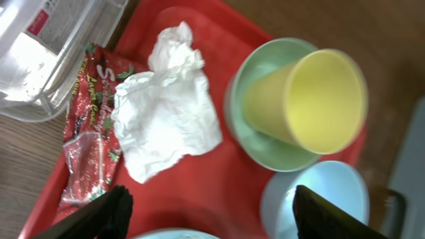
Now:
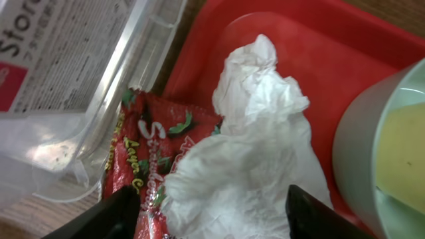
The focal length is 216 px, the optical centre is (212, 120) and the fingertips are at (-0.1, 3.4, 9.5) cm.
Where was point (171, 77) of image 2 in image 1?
[119, 42]
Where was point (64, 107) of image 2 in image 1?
[51, 45]
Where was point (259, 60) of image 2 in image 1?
[180, 38]
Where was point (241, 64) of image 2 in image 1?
[168, 38]
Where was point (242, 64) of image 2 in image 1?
[169, 39]
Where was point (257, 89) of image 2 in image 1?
[176, 54]
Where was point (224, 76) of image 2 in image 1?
[156, 45]
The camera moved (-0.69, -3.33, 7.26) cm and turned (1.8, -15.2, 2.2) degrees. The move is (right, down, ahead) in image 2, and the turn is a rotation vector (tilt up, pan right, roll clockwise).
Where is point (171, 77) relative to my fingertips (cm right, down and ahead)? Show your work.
Same point in image 1: (119, 42)
Lens distortion: small
With the camera's turn undone = (119, 42) rotated by (-1.8, 15.2, -2.2) degrees = (179, 57)
Parallax in y = 57 - 77 = -20 px
Pixels from centre = 57 - 120 = -63 px
Depth = (focal length * move down - pixels from centre * move ahead) / parallax = (216 * (-3.33) - (-63) * 7.26) / (-20) = (-719.28 - (-457.38)) / (-20) = -261.9 / (-20) = 13.1 cm
Right of the camera = (x - centre x) * depth / focal length = (171 - 212) * 13.1 / 216 = -2.5 cm
Down from the camera = (y - centre y) * depth / focal length = (77 - 120) * 13.1 / 216 = -2.6 cm
From the fingertips = (right, down, depth) - fingertips = (-2.5, -2.6, 13.1) - (-0.1, 3.4, 9.5) = (-2.4, -6.0, 3.6) cm
Between the fingers? no
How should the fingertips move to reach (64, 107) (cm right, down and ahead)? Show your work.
Same point in image 1: (51, 45)
Lens distortion: small
With the camera's turn undone = (51, 45) rotated by (-1.8, 15.2, -2.2) degrees = (126, 67)
Parallax in x = 126 - 64 = 62 px
Pixels from centre = 126 - 212 = -86 px
Depth = (focal length * move right - pixels from centre * move ahead) / parallax = (216 * (-0.69) - (-86) * 7.26) / 62 = (-149.04 - (-624.36)) / 62 = 475.32 / 62 = 7.7 cm
Right of the camera = (x - centre x) * depth / focal length = (64 - 212) * 7.7 / 216 = -5.3 cm
Down from the camera = (y - centre y) * depth / focal length = (107 - 120) * 7.7 / 216 = -0.5 cm
From the fingertips = (right, down, depth) - fingertips = (-5.3, -0.5, 7.7) - (-0.1, 3.4, 9.5) = (-5.2, -3.9, -1.8) cm
Between the fingers? no
